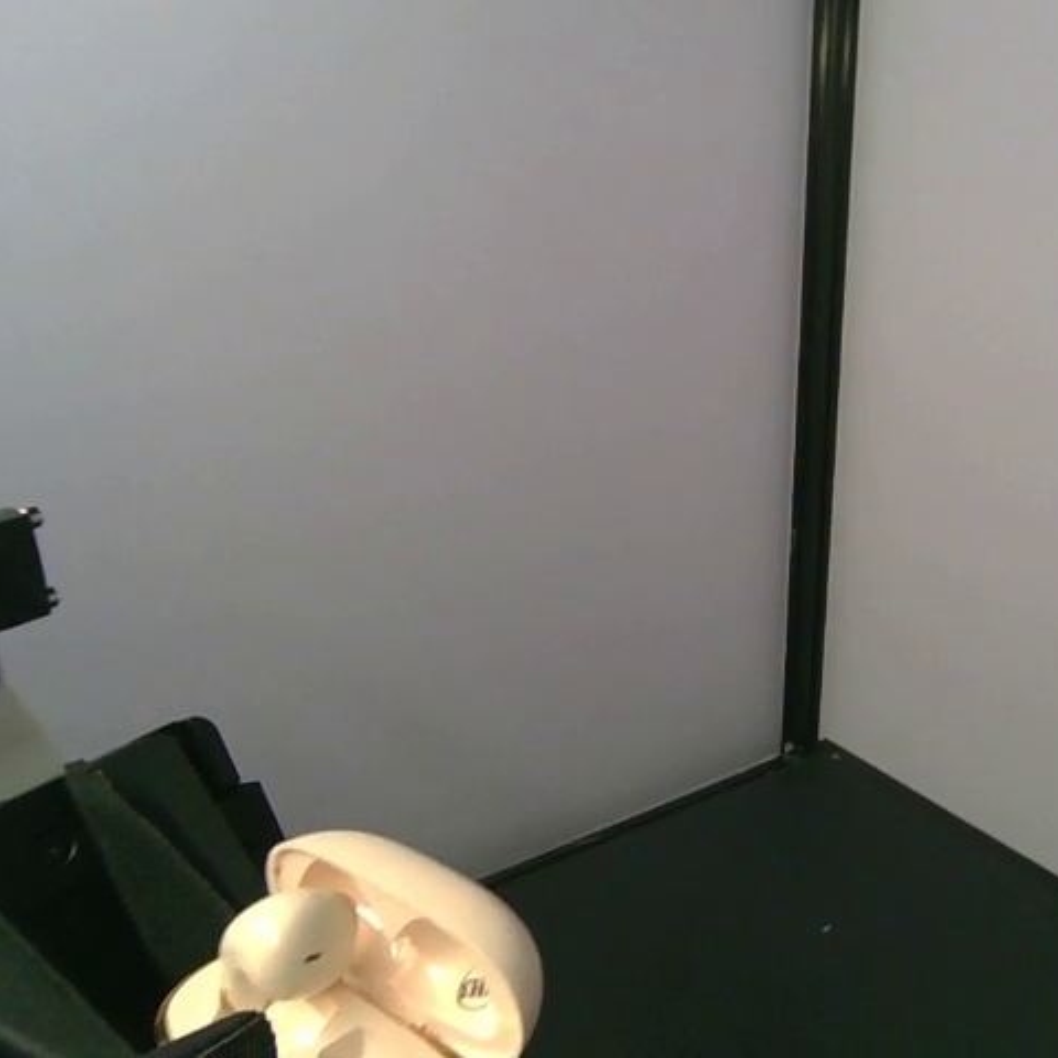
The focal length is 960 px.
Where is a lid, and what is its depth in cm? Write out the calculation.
Pixel: (446, 964)
Endpoints: (368, 995), (447, 870)
Apparent size = √((447 - 368)² + (995 - 870)²) = 148 px
True size ≈ 2.2 cm
Depth = focal length × true size / apparent size = 960 × 2.2 / 148 = 14.3 cm
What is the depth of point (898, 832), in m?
0.835
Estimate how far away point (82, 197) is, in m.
0.549
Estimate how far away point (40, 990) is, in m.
0.138
